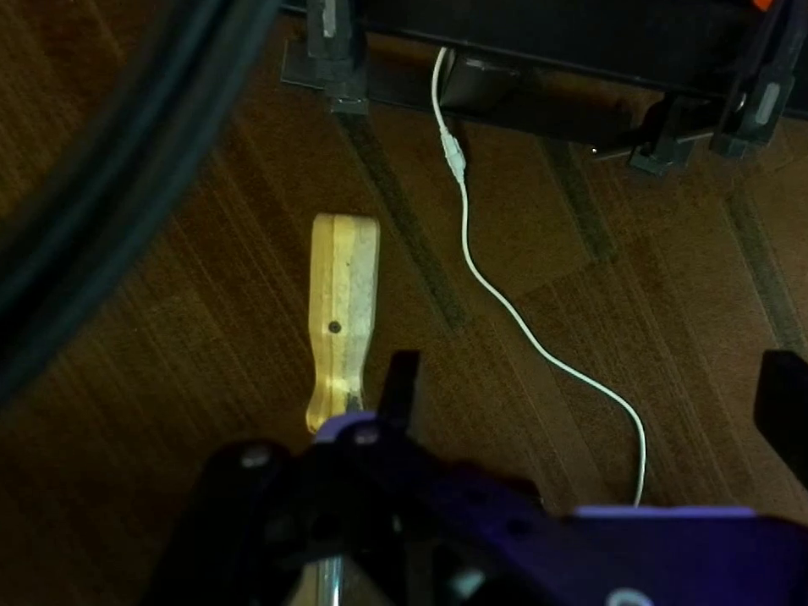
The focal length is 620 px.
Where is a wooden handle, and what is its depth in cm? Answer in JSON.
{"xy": [343, 232], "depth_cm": 32.7}
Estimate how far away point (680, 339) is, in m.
1.295
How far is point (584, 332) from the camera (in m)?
1.269
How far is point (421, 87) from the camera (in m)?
1.102
